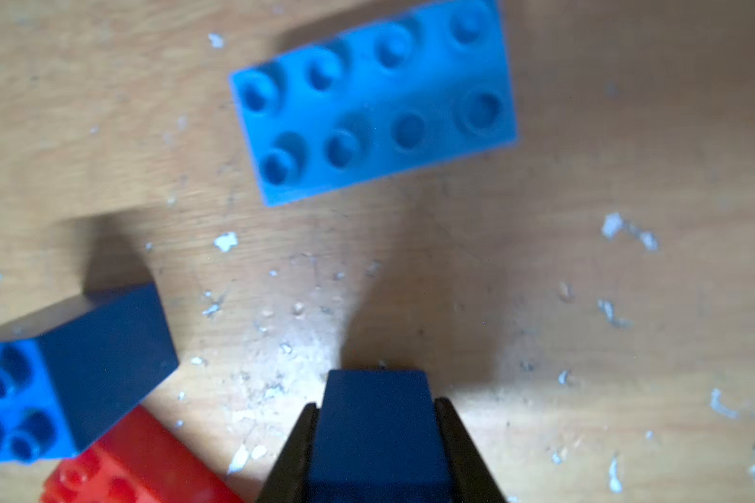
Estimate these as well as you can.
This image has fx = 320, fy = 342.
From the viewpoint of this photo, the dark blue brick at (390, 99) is seven centimetres away.
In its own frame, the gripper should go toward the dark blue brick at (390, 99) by zero centimetres to the right and eight centimetres up.
